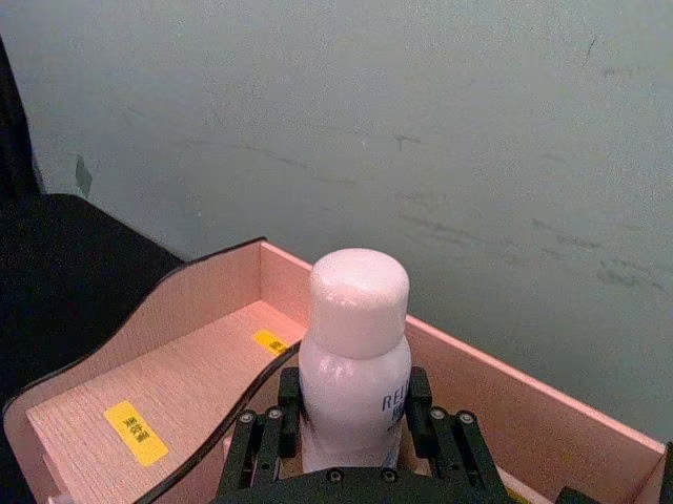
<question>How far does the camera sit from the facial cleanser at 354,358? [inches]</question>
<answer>about 5.2 inches</answer>
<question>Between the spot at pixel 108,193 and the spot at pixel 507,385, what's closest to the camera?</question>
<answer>the spot at pixel 507,385</answer>
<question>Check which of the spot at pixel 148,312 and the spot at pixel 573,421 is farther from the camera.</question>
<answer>the spot at pixel 148,312</answer>
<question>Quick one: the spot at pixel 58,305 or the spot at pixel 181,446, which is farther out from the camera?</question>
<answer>the spot at pixel 58,305</answer>
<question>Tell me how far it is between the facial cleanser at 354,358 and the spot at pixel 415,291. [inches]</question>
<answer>about 8.7 inches</answer>
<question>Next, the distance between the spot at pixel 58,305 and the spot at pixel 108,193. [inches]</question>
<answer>about 10.3 inches</answer>
